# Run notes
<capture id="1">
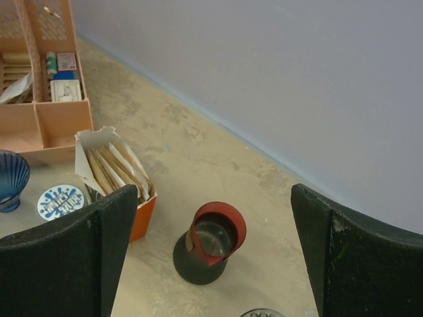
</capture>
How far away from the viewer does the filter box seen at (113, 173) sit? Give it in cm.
~35.2 cm
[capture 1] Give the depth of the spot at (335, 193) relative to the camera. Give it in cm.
~60.9 cm
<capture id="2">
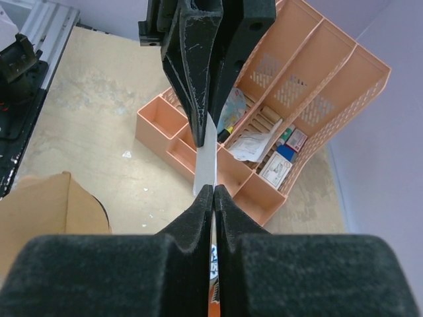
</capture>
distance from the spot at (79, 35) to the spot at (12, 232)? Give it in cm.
~56.0 cm
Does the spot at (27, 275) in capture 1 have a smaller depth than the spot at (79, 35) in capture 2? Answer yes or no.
yes
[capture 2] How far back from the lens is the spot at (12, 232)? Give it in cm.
~24.5 cm
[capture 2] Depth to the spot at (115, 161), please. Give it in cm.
~52.3 cm
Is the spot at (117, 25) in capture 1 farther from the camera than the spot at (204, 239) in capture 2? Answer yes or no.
yes
